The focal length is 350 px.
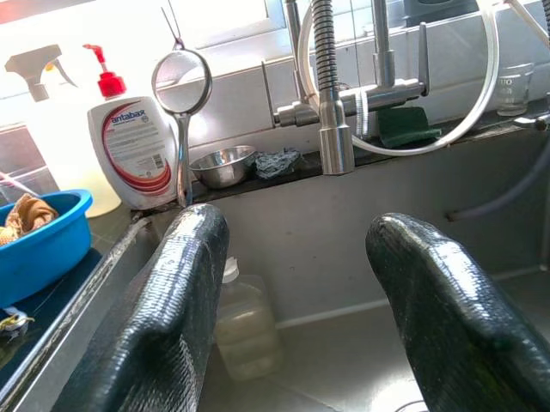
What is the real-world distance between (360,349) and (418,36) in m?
0.40

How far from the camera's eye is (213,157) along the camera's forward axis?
1.515 ft

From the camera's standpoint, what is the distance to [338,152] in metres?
0.24

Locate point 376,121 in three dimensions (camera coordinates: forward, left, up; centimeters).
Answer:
(46.1, -13.3, 11.2)

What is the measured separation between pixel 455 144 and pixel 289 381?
1.193 feet

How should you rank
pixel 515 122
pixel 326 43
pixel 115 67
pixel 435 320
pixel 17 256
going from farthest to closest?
pixel 115 67 → pixel 515 122 → pixel 17 256 → pixel 326 43 → pixel 435 320

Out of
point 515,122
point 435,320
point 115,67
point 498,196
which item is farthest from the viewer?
point 498,196

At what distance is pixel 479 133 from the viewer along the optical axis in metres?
0.42

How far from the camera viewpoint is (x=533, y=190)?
1.493 feet

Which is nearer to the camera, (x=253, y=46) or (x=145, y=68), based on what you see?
(x=145, y=68)

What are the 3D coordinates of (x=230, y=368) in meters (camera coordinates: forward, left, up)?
(0.455, 0.062, -0.217)

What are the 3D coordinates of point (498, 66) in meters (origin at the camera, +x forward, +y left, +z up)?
(0.431, -0.279, 0.175)

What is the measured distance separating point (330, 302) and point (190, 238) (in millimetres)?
472

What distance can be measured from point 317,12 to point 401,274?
0.21 m

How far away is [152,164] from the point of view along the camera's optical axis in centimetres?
41.7

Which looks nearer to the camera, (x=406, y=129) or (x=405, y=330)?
(x=405, y=330)

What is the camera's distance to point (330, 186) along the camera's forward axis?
1.438ft

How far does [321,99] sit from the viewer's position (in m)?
0.24

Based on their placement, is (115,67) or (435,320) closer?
(435,320)

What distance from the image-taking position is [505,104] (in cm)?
44.7

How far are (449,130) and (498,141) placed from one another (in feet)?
0.19

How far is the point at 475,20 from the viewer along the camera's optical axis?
1.432 ft

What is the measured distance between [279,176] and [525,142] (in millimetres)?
310
